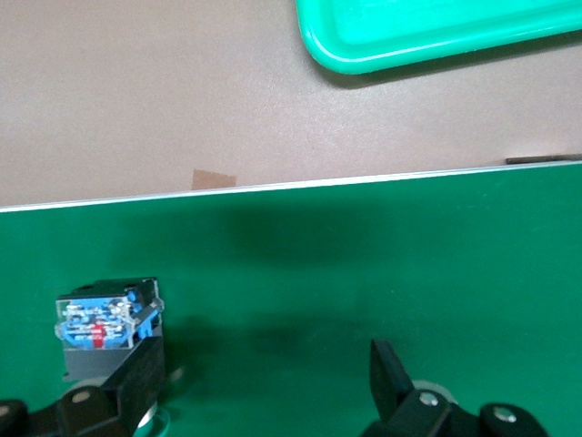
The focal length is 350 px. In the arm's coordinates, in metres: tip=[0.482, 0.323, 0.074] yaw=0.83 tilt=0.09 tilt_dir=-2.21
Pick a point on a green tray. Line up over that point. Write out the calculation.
Green tray: pixel (355, 36)
Spot straight below the gripper: (273, 337)
Error right in the image ≈ 0.045 m
Error up in the image ≈ 0.162 m
Image right, in the arm's axes = (cos(yaw), sin(yaw)) = (cos(0.83), sin(0.83)) = (0.675, 0.738)
Image up, in the arm's axes = (-sin(yaw), cos(yaw)) = (-0.738, 0.675)
Move = error right * image right + error up * image up = 0.045 * (0.675, 0.738) + 0.162 * (-0.738, 0.675) = (-0.089, 0.143) m
New position = tip + move = (0.482, 0.323) + (-0.089, 0.143) = (0.393, 0.466) m
Length of the move = sqrt((-0.089)^2 + 0.143^2) = 0.168 m
Lined up before moving (within 0.02 m)? 0.168 >= 0.02, so no
